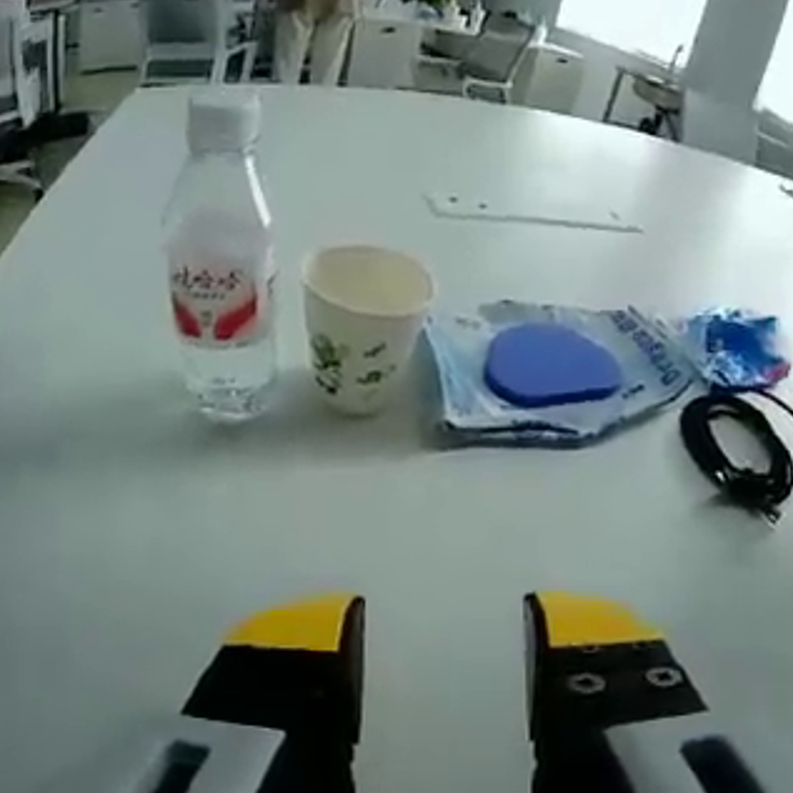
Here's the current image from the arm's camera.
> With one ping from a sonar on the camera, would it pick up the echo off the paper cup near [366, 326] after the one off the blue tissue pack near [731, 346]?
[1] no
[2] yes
[1] no
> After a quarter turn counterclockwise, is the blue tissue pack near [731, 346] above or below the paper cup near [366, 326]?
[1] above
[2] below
[1] above
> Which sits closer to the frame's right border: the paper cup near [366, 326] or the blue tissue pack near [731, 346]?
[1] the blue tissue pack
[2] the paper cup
[1] the blue tissue pack
